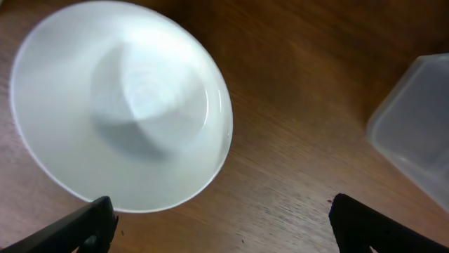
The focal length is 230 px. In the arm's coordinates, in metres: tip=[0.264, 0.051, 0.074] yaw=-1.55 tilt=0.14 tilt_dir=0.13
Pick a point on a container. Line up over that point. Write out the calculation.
Container: at (414, 133)
Where the gripper would land: (226, 136)
Error right in the image ≈ 0.145 m
Error up in the image ≈ 0.004 m
Image right, in the arm's axes = (cos(yaw), sin(yaw)) = (cos(-1.55), sin(-1.55)) = (0.021, -1.000)
Image up, in the arm's axes = (-sin(yaw), cos(yaw)) = (1.000, 0.021)
Move = error right × image right + error up × image up = 0.145 × (0.021, -1.000) + 0.004 × (1.000, 0.021) = (0.007, -0.145) m
Goal = tip + move = (0.264, 0.051) + (0.007, -0.145) = (0.271, -0.094) m
Length of the move = √(0.007² + (-0.145)²) = 0.145 m
Lined up before moving (within 0.02 m)? 0.145 ≥ 0.02, so no
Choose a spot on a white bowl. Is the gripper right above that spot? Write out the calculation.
White bowl: at (120, 105)
Where the gripper would land: (226, 136)
Error right in the image ≈ -0.080 m
Error up in the image ≈ 0.024 m
Image right, in the arm's axes = (cos(yaw), sin(yaw)) = (cos(-1.55), sin(-1.55)) = (0.021, -1.000)
Image up, in the arm's axes = (-sin(yaw), cos(yaw)) = (1.000, 0.021)
Move = error right × image right + error up × image up = -0.080 × (0.021, -1.000) + 0.024 × (1.000, 0.021) = (0.022, 0.081) m
Goal = tip + move = (0.264, 0.051) + (0.022, 0.081) = (0.286, 0.132) m
Length of the move = √(0.022² + 0.081²) = 0.084 m
Lined up (within 0.02 m)? 0.084 ≥ 0.02, so no
